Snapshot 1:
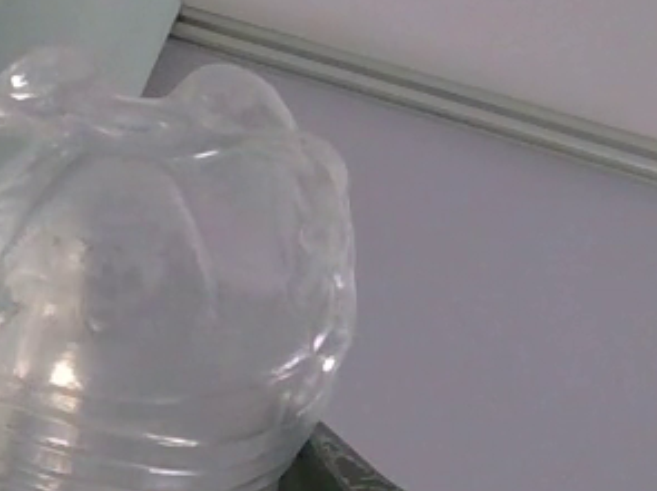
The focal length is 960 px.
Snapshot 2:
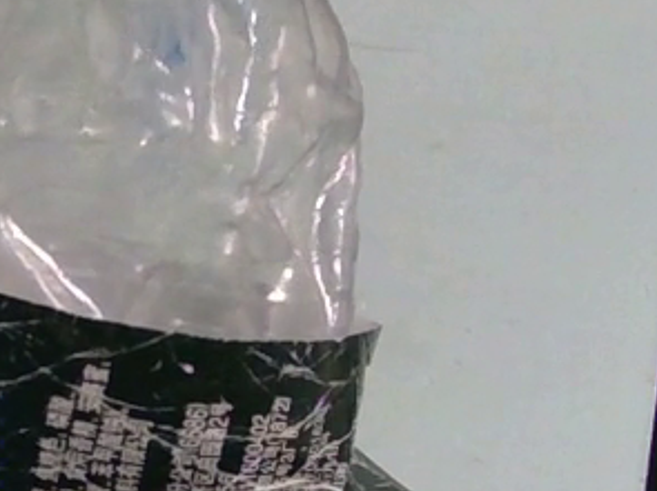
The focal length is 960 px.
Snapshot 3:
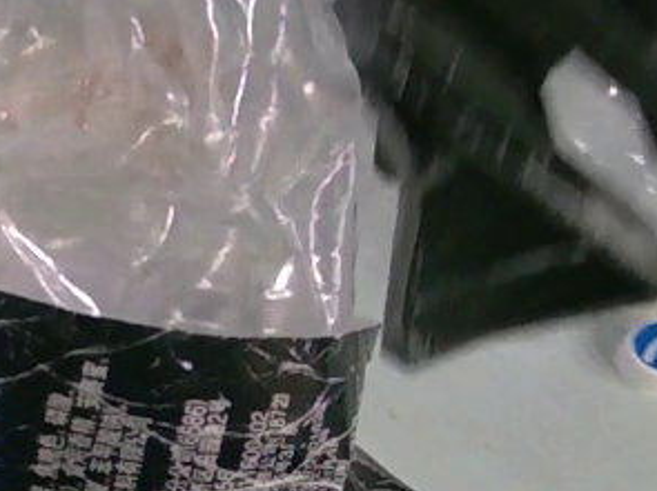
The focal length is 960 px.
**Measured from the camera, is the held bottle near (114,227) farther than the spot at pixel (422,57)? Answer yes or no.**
no

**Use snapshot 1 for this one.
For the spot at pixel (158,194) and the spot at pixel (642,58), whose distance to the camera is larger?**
the spot at pixel (642,58)

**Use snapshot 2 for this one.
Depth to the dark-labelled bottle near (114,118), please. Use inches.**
3.2 inches

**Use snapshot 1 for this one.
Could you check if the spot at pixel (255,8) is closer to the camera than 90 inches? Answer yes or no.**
yes

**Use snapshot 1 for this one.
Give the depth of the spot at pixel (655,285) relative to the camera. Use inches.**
37.0 inches

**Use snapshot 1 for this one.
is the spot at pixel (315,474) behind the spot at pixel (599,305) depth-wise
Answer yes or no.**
no

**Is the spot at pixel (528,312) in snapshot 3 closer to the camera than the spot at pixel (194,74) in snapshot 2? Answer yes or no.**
no

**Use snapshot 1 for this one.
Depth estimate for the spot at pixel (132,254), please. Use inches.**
4.2 inches

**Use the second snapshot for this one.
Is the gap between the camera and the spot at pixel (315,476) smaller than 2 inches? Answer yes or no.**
no

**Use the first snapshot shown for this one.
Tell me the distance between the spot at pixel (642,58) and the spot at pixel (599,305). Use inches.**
8.5 inches

